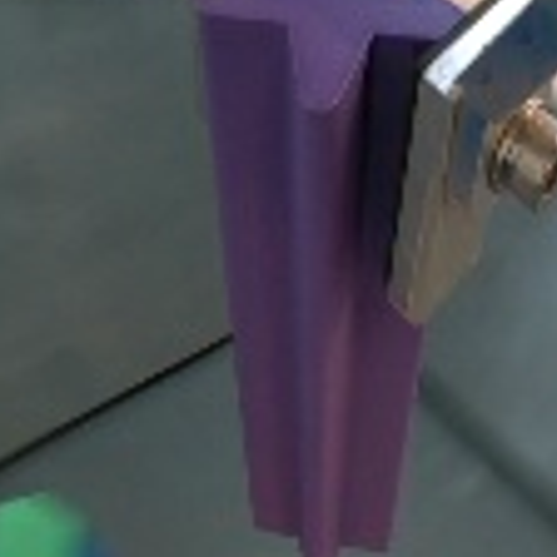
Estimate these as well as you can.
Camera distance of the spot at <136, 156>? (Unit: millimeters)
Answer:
543 mm.
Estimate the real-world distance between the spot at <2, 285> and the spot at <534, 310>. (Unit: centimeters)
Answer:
37.8 cm.
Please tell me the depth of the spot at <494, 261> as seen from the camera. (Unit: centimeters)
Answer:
60.7 cm.
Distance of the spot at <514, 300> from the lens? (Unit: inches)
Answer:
23.4 in.
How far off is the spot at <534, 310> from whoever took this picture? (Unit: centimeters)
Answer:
58.6 cm.
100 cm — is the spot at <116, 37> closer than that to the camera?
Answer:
Yes.
